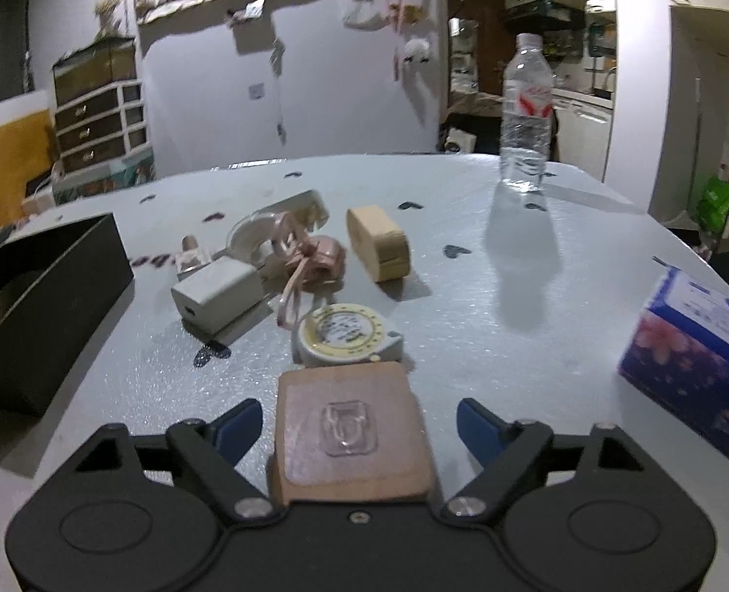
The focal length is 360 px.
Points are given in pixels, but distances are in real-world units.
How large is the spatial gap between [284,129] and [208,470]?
1.351 m

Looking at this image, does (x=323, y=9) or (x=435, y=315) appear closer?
(x=435, y=315)

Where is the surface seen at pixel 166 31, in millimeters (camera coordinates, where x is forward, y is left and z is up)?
(934, 735, 1005)

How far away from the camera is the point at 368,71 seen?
43.61 inches

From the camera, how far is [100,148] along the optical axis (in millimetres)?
969

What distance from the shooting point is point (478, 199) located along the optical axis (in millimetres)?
420

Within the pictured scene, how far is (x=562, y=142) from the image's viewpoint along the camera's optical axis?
197.9 cm

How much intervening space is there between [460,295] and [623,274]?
17.2 cm

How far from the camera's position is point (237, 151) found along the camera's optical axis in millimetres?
1248

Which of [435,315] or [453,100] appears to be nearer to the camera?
[435,315]

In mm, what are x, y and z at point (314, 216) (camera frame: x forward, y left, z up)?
(301, 42, 68)

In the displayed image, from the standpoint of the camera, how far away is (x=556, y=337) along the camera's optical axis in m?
0.211

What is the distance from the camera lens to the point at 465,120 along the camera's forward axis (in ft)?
3.735

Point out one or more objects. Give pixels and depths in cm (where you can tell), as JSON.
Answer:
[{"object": "white charger", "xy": [219, 294], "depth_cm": 22.1}, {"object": "blue carton", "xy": [688, 346]}, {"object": "bottle", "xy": [526, 106], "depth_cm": 39.0}, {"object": "brown block", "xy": [351, 443], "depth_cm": 14.2}, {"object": "round tape", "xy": [348, 336], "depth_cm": 19.6}]

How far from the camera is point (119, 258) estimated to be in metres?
0.271

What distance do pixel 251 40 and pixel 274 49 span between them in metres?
0.094

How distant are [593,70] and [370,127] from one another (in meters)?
2.133

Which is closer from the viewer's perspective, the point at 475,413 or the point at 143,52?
the point at 475,413
